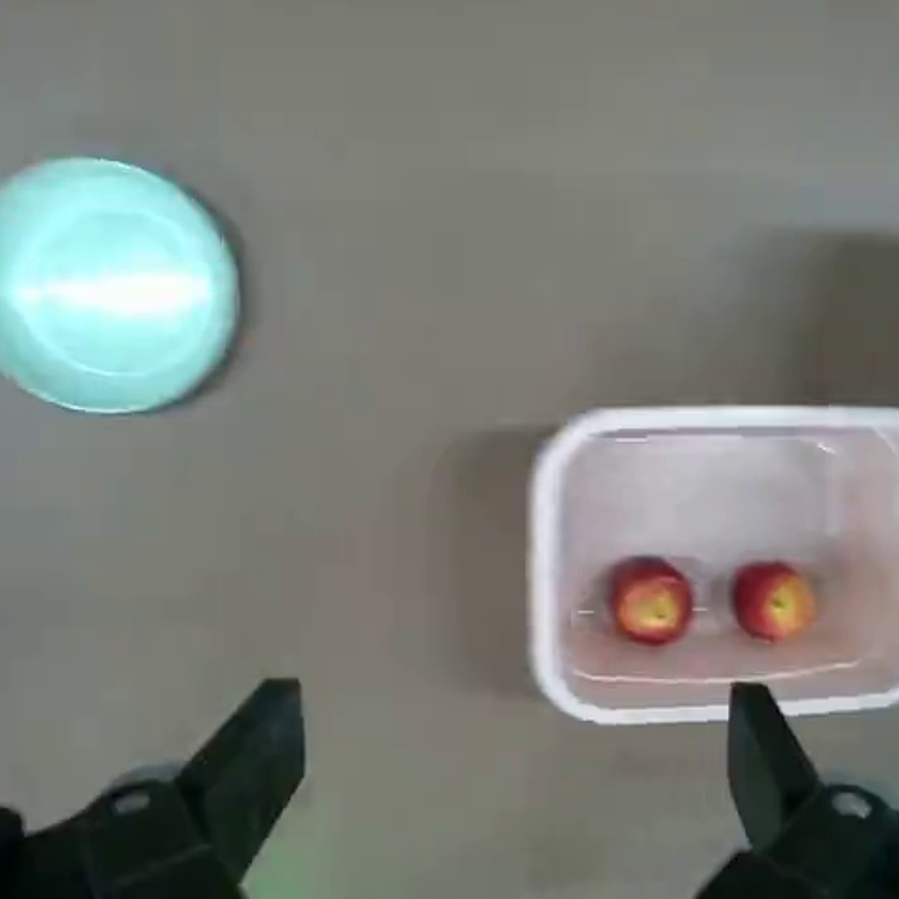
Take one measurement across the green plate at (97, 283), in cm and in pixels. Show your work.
Actual size ≈ 19.8 cm
Opposite edges: (98, 160), (98, 412)
Size in the image = 412 − 160 = 252 px
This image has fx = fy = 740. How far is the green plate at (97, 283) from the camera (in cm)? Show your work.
Depth = focal length × actual size / size in the image = 740 × 19.8 / 252 = 58.1 cm
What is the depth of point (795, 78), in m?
0.657
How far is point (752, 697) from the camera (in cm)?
13.0
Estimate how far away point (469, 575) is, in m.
0.663
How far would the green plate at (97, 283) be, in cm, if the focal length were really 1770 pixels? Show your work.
Depth = focal length × actual size / size in the image = 1770 × 19.8 / 252 = 139.1 cm
